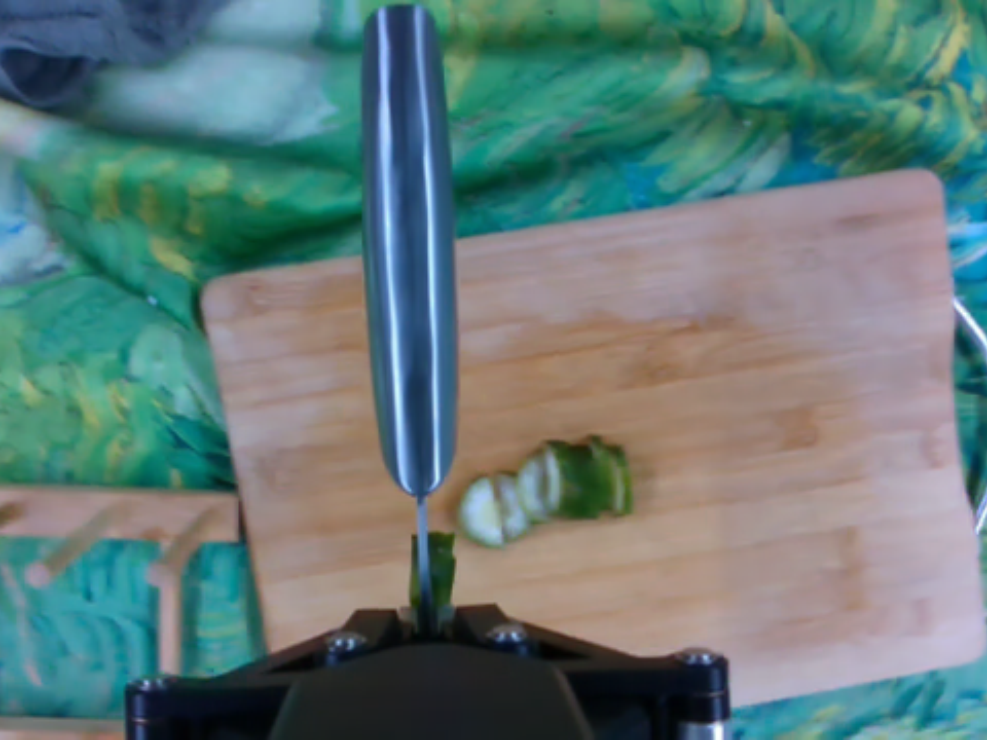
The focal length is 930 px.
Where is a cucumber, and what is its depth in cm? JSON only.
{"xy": [552, 486], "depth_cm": 41.5}
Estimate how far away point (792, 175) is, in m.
0.430
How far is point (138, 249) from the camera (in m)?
0.402
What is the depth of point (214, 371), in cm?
41.2
